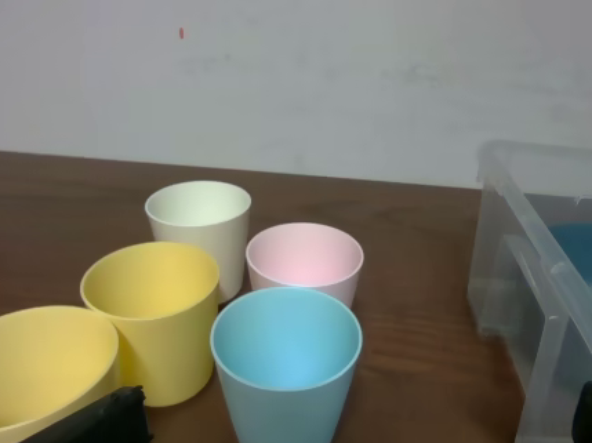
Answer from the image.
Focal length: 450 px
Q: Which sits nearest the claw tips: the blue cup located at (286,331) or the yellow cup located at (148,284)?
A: Between the yellow cup located at (148,284) and the blue cup located at (286,331), the end-of-arm tool is nearest to the blue cup.
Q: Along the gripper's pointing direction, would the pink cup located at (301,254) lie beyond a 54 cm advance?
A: No
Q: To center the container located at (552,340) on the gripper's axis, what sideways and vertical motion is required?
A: In the gripper's own frame, pointing the fingers straight at the container located at (552,340) calls for a shift of 10.5 cm right and 7.3 cm down.
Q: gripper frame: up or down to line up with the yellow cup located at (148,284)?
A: To aim directly at the yellow cup located at (148,284), the end effector must shift, in its own frame, down.
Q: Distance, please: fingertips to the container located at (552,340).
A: The gap from the gripper tips to the container located at (552,340) is around 17.5 cm.
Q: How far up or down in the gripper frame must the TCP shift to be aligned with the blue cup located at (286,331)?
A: In the gripper's own frame, the vertical correction needed to align with the blue cup located at (286,331) is 9.6 cm down.
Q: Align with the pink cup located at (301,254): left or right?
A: Horizontally, the pink cup located at (301,254) is offset from the gripper to the left.
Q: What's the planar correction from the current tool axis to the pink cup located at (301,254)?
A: The alignment correction needed for the pink cup located at (301,254) in gripper coordinates is 4.2 cm left and 9.4 cm down.
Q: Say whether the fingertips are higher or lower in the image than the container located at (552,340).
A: In the image, the fingertips appear lower than the container located at (552,340).
